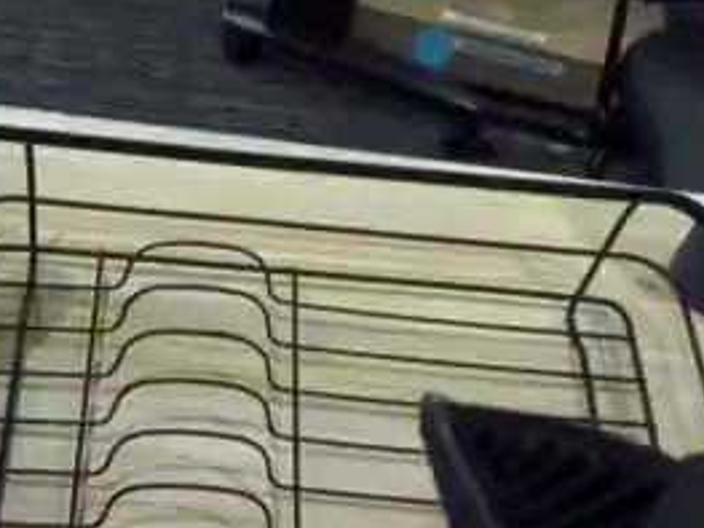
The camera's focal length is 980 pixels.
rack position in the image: (x=311, y=456)
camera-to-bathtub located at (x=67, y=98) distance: Can't see any bathtub
